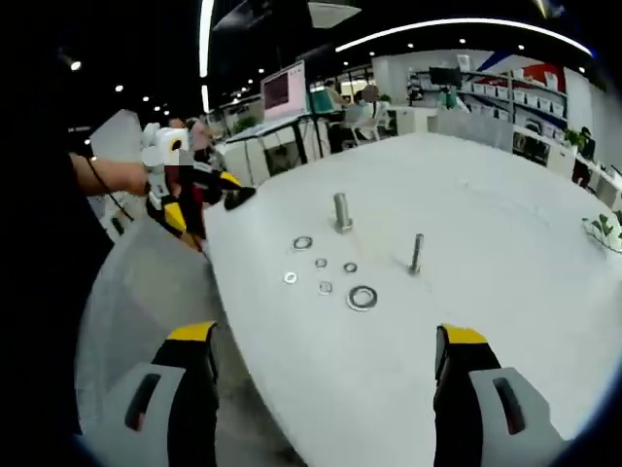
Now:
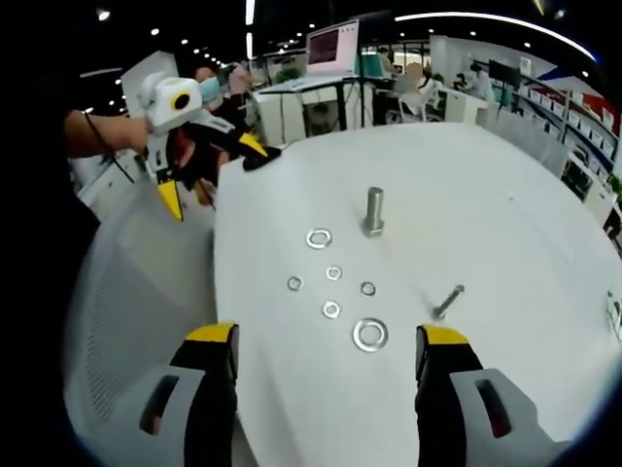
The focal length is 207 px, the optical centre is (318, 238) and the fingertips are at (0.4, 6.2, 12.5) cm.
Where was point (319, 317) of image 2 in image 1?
[315, 296]
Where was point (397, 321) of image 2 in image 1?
[381, 285]
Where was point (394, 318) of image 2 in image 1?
[378, 283]
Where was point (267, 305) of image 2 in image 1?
[269, 301]
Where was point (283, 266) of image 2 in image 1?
[276, 269]
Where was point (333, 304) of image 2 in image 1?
[325, 284]
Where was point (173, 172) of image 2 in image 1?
[173, 199]
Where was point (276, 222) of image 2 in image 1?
[262, 239]
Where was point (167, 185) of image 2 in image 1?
[172, 205]
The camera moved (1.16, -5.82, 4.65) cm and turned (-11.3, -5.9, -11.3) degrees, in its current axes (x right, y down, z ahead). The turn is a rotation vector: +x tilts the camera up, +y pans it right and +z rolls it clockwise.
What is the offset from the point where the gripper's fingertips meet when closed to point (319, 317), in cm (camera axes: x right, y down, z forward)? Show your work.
Same point in image 1: (315, 296)
Lens distortion: small
With the camera's turn undone = (315, 296) rotated by (11.3, 5.9, 11.3) degrees = (329, 254)
Disparity in y = 254 - 317 = -63 px
Pixels from centre = 254 - 238 = 16 px
Depth = (focal length * move down - pixels from centre * move ahead) / disparity = (207 * (-5.82) - 16 * 4.65) / (-63) = (-1204.74 - 74.4) / (-63) = -1279.14 / (-63) = 20.3 cm
Right of the camera ~ 0.1 cm
Down from the camera ~ 8.1 cm
From the fingertips = (right, down, depth) - fingertips = (0.1, 8.1, 20.3) - (0.4, 6.2, 12.5) = (-0.3, 1.9, 7.8) cm
Would closing now pinch that exact spot? no
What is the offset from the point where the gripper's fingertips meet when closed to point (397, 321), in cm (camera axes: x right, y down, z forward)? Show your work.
Same point in image 1: (381, 285)
Lens distortion: too large to triangulate
Depth ~ 18.6 cm
Right of the camera ~ 7.9 cm
Down from the camera ~ 8.4 cm
From the fingertips = (right, down, depth) - fingertips = (7.9, 8.4, 18.6) - (0.4, 6.2, 12.5) = (7.5, 2.2, 6.1) cm
Would closing now pinch that exact spot? no
